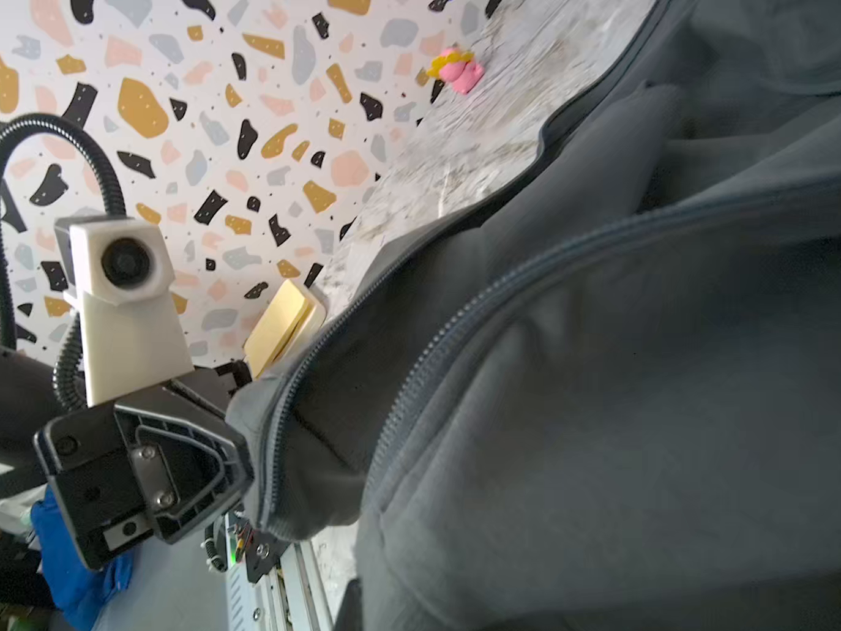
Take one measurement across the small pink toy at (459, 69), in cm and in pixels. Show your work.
Actual span ≈ 5.9 cm
Edge pixels: (438, 57), (479, 80)
Span in pixels = √((479 − 438)² + (80 − 57)²) = 47 px
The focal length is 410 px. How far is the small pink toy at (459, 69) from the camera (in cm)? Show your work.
Distance from the camera = focal length × actual span / span in pixels = 410 × 5.9 / 47 = 51.5 cm
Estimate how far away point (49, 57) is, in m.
0.506
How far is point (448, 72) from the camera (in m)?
0.509
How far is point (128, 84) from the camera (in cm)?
54.0
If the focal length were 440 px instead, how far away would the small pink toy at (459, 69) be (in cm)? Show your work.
Distance from the camera = focal length × actual span / span in pixels = 440 × 5.9 / 47 = 55.2 cm
